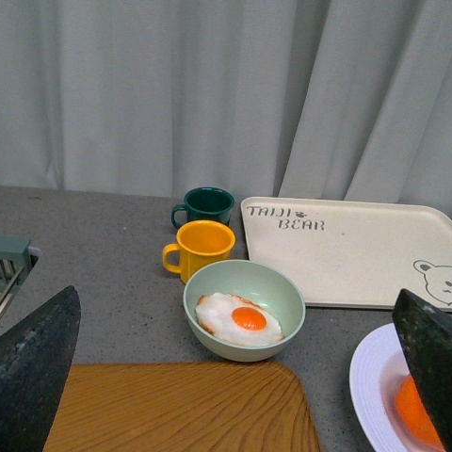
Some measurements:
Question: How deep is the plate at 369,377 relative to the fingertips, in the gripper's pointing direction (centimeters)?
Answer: 16.9 cm more.

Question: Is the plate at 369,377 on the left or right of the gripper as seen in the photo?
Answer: The answer is right.

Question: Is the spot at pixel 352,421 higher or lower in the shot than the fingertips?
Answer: In the shot, the spot at pixel 352,421 appears lower than the fingertips.

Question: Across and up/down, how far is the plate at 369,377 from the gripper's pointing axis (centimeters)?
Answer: Move 15.9 cm to the right and 24.4 cm down.

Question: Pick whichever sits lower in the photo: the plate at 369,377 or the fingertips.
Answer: In the photo, the plate at 369,377 appears lower than the fingertips.

